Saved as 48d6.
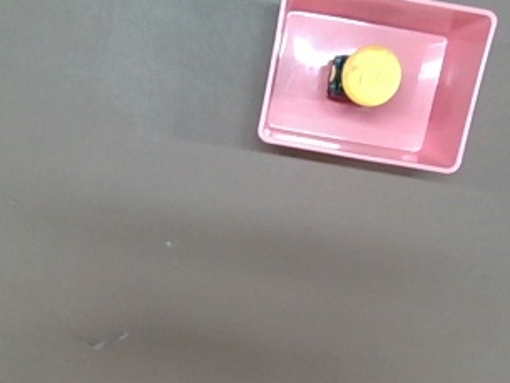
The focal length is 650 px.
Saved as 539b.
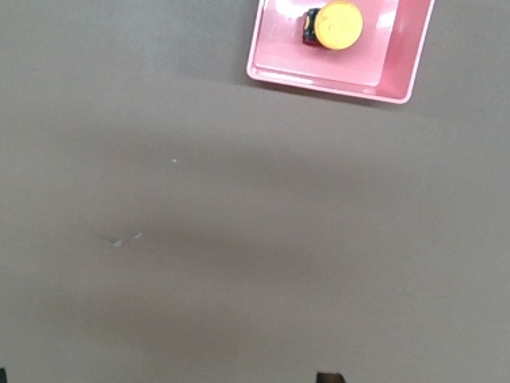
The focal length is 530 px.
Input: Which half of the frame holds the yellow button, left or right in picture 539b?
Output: Right
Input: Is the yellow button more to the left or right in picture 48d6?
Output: Right
